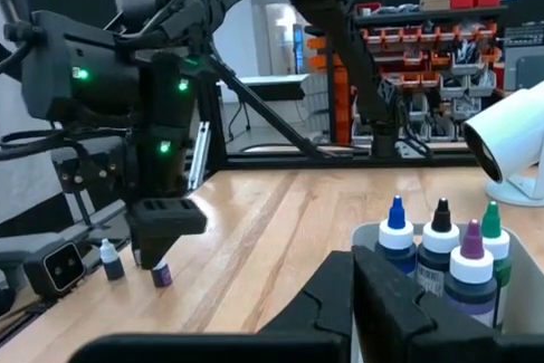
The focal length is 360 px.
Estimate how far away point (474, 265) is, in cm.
23.7
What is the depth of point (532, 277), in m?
0.263
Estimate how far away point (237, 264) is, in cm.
44.3
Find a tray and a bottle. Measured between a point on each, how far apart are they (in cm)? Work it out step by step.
Tray: at (538, 313), depth ≈ 25.2 cm
Bottle: at (471, 285), depth ≈ 23.9 cm
Gap across the image ≈ 5.8 cm
Depth gap = 25.2 − 23.9 = 1.3 cm
Total distance = √(gap across the image² + depth gap²) = √(5.8² + 1.3²) = 5.9 cm
